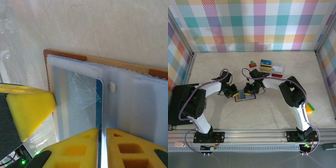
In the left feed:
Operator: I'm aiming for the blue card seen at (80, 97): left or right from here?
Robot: Left!
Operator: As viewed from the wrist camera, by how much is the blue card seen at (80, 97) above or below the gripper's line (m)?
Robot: Nudge it 0.016 m up.
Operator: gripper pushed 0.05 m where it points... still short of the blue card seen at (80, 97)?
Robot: no
